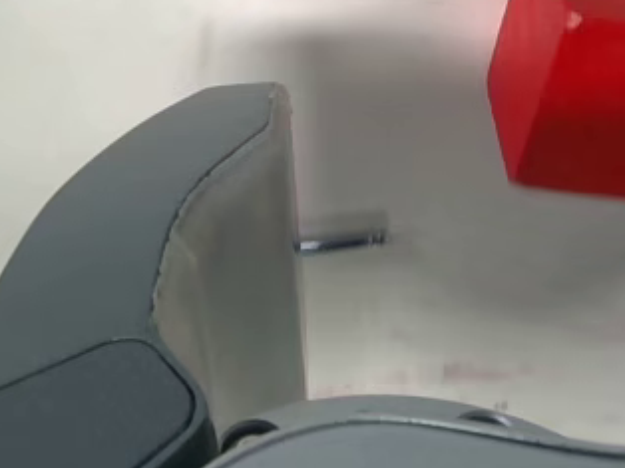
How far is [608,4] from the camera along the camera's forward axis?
12.9 centimetres

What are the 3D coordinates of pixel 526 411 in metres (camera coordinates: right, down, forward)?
(0.073, 0.060, 0.275)

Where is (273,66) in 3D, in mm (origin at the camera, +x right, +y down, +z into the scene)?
(-9, -41, 185)

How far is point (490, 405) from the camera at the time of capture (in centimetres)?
27.5

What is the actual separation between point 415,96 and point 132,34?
0.070 meters

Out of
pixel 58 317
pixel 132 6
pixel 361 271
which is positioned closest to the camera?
pixel 58 317

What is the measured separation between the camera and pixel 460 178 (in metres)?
0.206

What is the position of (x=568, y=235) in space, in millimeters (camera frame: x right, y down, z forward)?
(70, 0, 218)

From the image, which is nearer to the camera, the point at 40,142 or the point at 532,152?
the point at 532,152

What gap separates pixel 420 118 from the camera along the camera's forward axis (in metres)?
0.194

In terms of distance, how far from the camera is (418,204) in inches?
8.40

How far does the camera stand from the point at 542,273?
0.752 ft

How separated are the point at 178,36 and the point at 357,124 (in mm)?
50

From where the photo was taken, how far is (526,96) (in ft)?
0.475

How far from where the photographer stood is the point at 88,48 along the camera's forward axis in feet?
0.605

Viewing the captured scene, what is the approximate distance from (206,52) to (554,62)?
0.086m

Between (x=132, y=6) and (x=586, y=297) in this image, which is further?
(x=586, y=297)

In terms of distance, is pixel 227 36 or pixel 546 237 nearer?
pixel 227 36

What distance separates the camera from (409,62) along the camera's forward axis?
0.599 feet

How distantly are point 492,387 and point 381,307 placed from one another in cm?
5.4

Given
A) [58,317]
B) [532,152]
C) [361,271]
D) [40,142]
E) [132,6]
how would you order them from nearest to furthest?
[58,317] < [532,152] < [132,6] < [40,142] < [361,271]

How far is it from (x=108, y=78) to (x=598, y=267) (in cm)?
14.5

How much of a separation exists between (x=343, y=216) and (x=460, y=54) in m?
0.059
